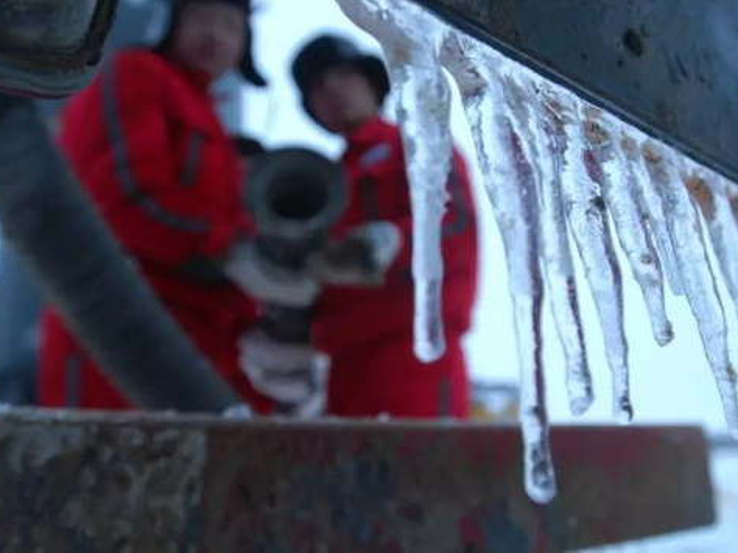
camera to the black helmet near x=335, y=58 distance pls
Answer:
347.0 cm
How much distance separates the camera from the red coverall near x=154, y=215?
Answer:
306.0 cm
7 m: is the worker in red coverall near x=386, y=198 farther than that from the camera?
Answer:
No
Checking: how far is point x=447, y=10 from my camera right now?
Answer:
165.5 cm
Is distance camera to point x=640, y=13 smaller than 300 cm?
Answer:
Yes
